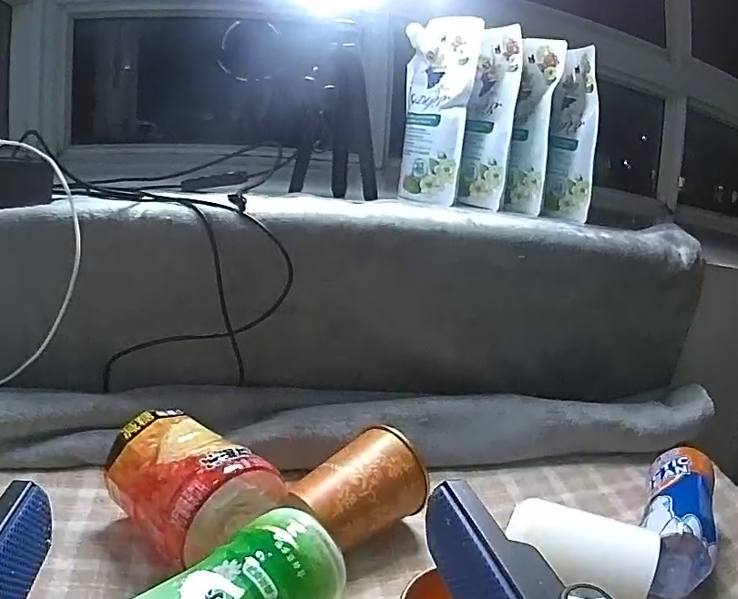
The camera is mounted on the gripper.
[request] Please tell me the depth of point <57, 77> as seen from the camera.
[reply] 37.8 inches
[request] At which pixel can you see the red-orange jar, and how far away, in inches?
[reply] <191, 492>, 10.8 inches
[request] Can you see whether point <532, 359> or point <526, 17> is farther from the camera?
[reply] point <526, 17>
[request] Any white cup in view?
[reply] yes
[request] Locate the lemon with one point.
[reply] no lemon in view
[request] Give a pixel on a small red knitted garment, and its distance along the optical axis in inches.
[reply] no small red knitted garment in this image
